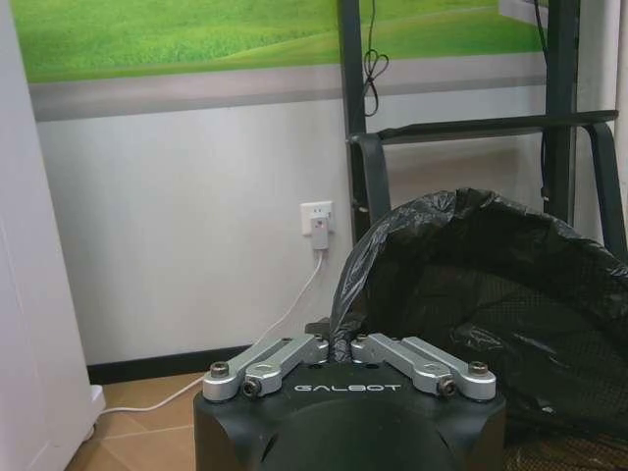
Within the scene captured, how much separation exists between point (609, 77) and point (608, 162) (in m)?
0.24

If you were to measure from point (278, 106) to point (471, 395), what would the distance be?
0.94 metres

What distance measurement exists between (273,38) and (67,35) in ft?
1.54

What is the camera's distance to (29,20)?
0.87m

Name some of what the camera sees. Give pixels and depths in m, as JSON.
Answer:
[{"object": "wall socket", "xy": [316, 211], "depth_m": 1.010}, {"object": "black bag liner", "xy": [480, 295], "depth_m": 0.269}]

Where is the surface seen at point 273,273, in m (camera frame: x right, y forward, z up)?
(-0.110, 1.037, -0.089)

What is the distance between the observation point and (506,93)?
102.4 cm

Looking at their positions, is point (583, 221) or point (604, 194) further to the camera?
point (583, 221)

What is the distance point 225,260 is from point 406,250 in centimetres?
84.9

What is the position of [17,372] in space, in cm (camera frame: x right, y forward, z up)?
(-43.5, 56.1, -19.4)

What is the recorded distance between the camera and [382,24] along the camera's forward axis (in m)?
0.95

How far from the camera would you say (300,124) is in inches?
38.41

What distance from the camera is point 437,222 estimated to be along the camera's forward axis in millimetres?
223

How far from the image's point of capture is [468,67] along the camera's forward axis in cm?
99.9

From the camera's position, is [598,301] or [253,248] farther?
[253,248]

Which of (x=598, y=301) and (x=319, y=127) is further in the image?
(x=319, y=127)

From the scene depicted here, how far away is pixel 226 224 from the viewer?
100.0 centimetres

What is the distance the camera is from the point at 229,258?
1017mm
